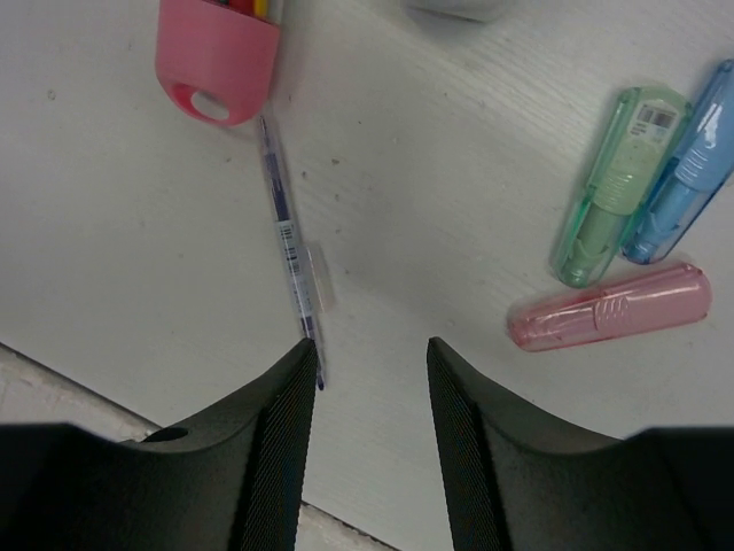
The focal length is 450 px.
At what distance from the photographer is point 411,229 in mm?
210

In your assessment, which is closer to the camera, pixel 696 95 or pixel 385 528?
pixel 696 95

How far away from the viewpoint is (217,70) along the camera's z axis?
158 mm

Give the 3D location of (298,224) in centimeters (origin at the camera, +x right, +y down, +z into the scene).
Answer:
(-3.7, -2.8, 21.4)

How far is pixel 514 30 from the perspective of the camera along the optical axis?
0.584 ft

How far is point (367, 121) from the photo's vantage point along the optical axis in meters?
0.195

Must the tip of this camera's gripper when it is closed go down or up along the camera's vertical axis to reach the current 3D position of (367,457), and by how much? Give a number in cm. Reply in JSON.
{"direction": "down", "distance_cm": 8.2}

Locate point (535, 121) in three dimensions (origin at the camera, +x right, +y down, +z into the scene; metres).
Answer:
(0.067, -0.068, 0.189)

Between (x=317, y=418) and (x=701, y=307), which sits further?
(x=317, y=418)

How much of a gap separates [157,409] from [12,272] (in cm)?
10.6

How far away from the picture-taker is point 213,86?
0.161 m

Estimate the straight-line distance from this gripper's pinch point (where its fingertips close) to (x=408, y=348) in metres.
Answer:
0.085

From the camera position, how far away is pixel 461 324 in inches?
8.80

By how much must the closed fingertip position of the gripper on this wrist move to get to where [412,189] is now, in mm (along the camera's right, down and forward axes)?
(18, -60, 54)

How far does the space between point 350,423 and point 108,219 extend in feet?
0.538

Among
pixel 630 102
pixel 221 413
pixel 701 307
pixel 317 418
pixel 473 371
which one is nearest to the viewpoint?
pixel 221 413

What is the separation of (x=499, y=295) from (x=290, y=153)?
118 millimetres

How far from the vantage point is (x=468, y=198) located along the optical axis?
0.202m

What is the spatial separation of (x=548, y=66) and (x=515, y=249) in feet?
0.254

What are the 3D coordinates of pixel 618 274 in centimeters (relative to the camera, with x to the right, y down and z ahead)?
(11.1, -0.3, 20.5)

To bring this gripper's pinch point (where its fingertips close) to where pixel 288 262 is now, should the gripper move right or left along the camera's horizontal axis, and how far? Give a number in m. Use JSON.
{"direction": "left", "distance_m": 0.041}

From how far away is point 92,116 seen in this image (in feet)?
0.677

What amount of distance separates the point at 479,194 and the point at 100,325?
0.211 metres

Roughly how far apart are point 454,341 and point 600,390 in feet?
0.260

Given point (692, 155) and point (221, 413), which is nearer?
point (221, 413)

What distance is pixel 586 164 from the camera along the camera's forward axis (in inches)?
7.57

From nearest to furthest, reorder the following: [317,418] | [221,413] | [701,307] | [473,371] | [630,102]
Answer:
[221,413]
[473,371]
[630,102]
[701,307]
[317,418]
